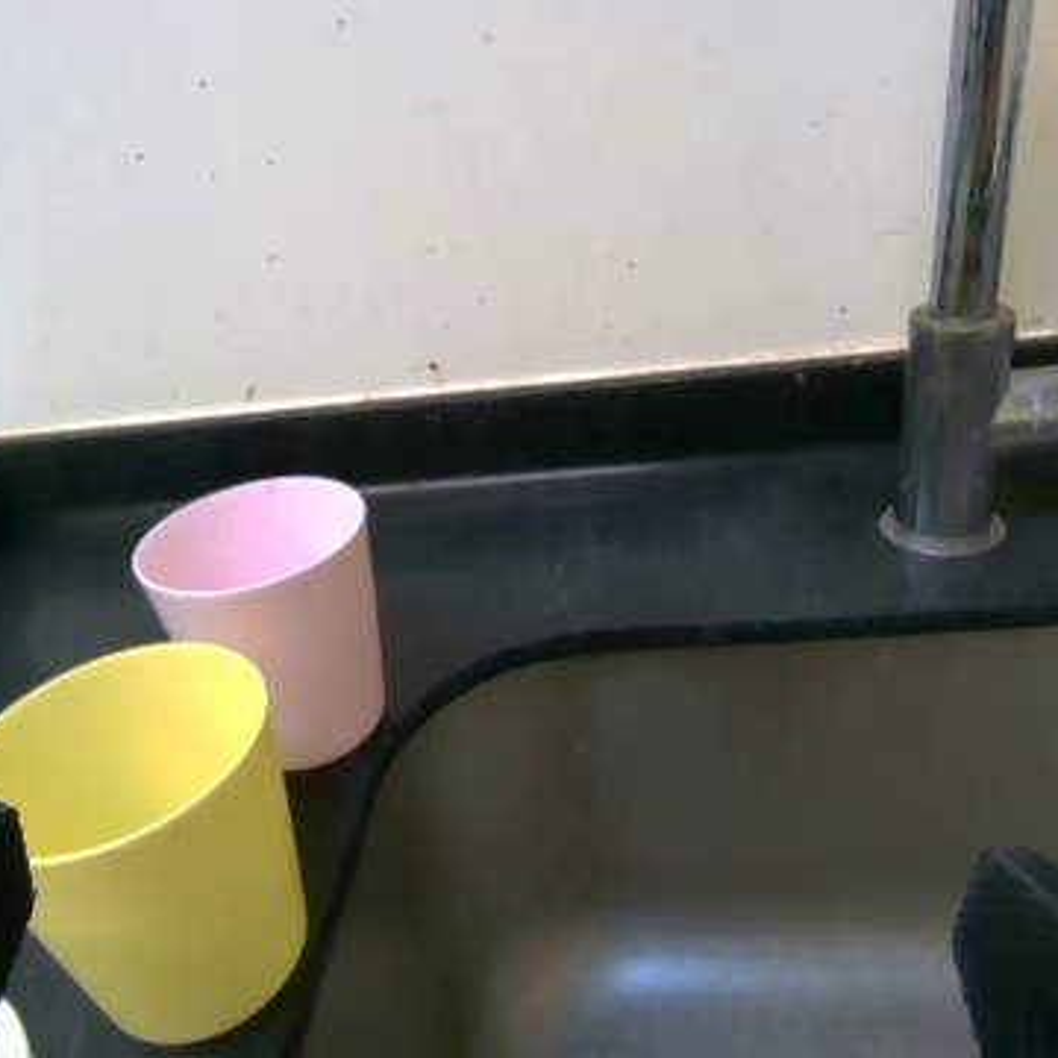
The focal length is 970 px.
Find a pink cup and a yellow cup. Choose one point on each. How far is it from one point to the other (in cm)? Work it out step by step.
Pink cup: at (224, 548), depth ≈ 34.2 cm
Yellow cup: at (127, 759), depth ≈ 26.9 cm
Offset across the image ≈ 5.9 cm
Depth offset = 34.2 − 26.9 = 7.3 cm
Distance = √(offset across the image² + depth offset²) = √(5.9² + 7.3²) = 9.4 cm
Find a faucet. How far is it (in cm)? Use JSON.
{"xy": [983, 409], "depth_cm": 37.1}
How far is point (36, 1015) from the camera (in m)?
0.271
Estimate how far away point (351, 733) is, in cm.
34.0
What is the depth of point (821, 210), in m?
0.443
